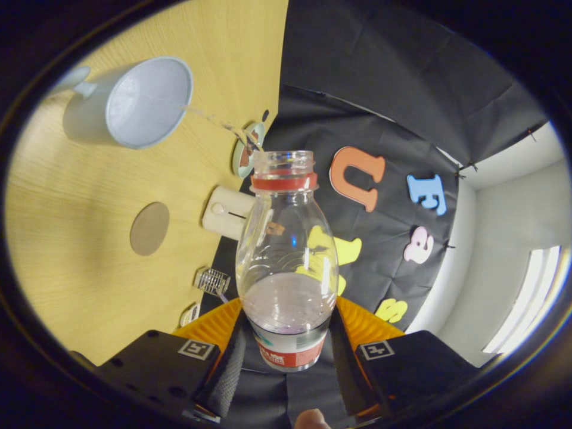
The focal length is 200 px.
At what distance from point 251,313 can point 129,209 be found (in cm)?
24.8

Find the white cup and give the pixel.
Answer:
[130, 103]

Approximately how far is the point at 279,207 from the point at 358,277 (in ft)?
3.225

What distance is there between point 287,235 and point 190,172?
0.345 metres

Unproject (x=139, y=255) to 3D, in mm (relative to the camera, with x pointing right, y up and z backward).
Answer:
(-251, -77, -256)

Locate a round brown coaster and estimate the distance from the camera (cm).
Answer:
[149, 227], 27.3 cm

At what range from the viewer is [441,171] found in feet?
3.569

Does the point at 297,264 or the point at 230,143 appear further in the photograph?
the point at 230,143

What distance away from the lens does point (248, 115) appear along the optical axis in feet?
1.623

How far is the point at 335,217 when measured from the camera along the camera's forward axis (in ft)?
2.991

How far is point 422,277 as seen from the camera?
100.2 cm

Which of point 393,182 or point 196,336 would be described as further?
point 393,182

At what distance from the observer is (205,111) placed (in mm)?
296

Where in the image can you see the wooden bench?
[81,239]

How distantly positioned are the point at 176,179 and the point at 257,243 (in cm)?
30.5

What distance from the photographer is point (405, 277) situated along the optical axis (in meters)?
0.975

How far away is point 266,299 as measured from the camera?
90mm

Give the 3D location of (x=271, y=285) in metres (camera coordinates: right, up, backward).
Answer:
(-0.007, -0.040, -0.090)

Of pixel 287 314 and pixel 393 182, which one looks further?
pixel 393 182

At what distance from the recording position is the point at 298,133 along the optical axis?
884mm
